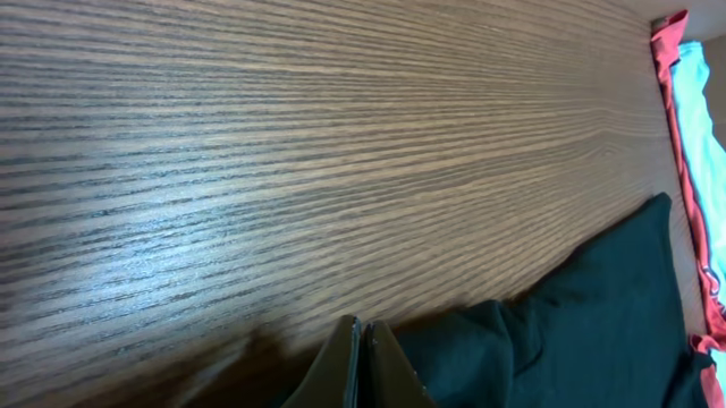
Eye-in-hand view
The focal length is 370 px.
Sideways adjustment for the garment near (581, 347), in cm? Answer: 14.6cm right.
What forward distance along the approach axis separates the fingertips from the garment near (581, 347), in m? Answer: 0.107m.
